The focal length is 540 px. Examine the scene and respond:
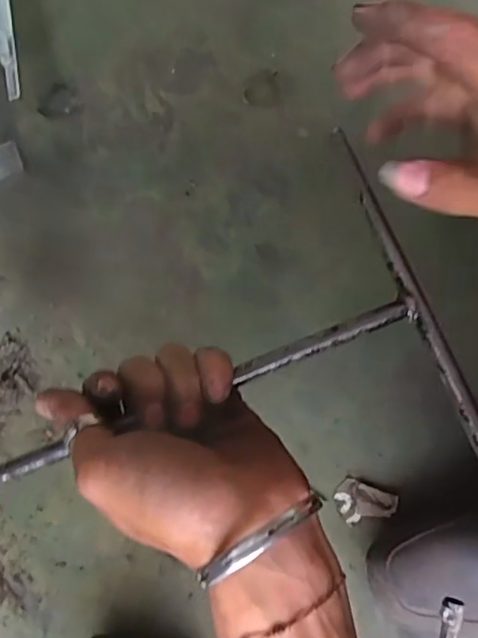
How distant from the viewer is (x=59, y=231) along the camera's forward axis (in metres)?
0.582

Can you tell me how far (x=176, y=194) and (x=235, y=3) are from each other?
26.3 centimetres

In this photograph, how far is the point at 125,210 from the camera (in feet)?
1.950

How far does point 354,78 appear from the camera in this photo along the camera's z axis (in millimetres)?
261

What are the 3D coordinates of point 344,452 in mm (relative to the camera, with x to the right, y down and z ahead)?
(104, 131, 542)

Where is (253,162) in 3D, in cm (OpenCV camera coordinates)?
(1.6, -18.1, 62.7)

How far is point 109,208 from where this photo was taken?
1.948 feet

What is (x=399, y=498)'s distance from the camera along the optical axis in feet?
1.737

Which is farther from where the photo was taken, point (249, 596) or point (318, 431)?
point (318, 431)

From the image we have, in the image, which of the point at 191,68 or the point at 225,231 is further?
the point at 191,68

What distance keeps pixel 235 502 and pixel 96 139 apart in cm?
52.4

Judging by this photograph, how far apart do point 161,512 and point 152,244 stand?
0.427 m

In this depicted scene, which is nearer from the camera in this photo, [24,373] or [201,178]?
[24,373]

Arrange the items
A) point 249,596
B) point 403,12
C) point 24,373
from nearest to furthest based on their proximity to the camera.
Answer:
1. point 249,596
2. point 403,12
3. point 24,373

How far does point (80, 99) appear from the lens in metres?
0.654

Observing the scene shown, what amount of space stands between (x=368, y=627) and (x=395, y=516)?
10.1 cm

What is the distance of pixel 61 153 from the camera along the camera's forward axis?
0.602 metres

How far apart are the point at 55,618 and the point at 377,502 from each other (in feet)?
1.040

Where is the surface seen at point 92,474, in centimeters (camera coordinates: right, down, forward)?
(-5.8, 6.2, 21.3)

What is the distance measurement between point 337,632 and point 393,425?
35.8 centimetres

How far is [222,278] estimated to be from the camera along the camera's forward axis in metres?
0.597

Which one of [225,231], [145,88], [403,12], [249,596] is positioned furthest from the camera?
[145,88]

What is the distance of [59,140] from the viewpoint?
0.613 meters
